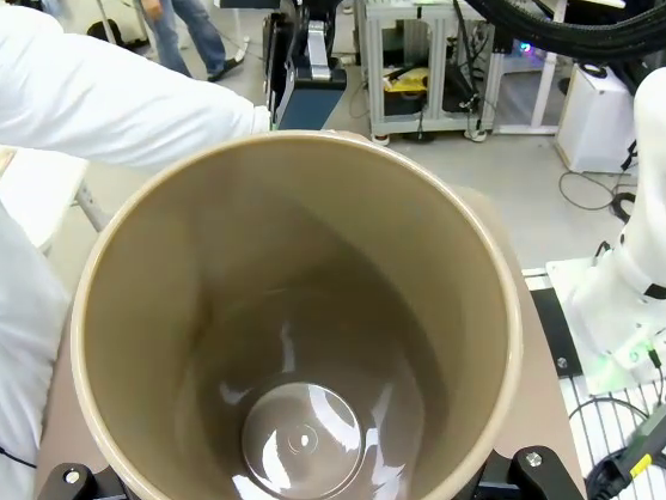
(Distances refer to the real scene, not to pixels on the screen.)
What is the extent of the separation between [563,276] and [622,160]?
160.9cm

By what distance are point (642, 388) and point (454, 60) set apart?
6.353 feet

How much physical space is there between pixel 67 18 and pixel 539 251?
3.987 m

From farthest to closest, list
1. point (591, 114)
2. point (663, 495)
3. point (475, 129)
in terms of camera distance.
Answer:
point (475, 129), point (591, 114), point (663, 495)

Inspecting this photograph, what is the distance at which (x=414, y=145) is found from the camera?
6.915 feet

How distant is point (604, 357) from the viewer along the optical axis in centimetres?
55.3

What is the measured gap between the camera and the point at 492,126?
2.125 metres

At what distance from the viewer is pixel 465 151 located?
6.753ft

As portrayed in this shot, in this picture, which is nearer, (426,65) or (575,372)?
(575,372)

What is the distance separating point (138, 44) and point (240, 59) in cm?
137.2

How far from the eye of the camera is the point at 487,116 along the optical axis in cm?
198.0

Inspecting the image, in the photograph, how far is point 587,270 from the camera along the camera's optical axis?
2.083 feet

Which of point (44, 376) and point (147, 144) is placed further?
point (44, 376)

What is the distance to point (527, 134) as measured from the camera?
2125 mm

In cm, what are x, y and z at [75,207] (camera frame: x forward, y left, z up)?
(210.8, 141.9, 25.0)

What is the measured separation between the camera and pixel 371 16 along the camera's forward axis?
1.651m

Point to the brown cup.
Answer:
[303,371]

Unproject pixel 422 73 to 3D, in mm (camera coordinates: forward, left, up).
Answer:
(2048, -452, 896)
